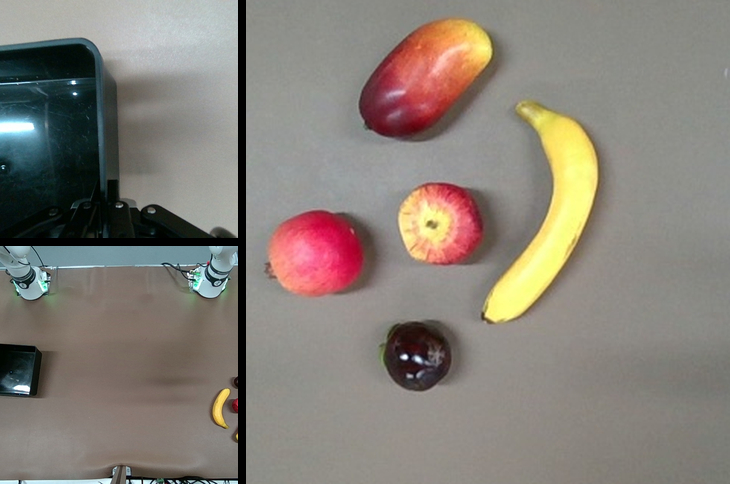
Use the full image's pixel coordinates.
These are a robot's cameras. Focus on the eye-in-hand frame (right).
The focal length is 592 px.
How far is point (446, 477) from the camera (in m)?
0.577
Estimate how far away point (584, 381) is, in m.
0.542
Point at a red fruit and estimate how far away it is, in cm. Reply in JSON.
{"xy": [315, 251], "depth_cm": 49.3}
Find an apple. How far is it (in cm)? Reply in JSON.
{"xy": [440, 221], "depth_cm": 47.5}
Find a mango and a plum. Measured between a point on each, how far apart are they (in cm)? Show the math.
Mango: at (426, 75), depth ≈ 46.7 cm
Plum: at (420, 357), depth ≈ 51.1 cm
Gap across the image ≈ 22.6 cm
Depth gap = 51.1 - 46.7 = 4.4 cm
Total distance = sqrt(gap across the image^2 + depth gap^2) = sqrt(22.6^2 + 4.4^2) = 23.0 cm
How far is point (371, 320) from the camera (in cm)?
56.4
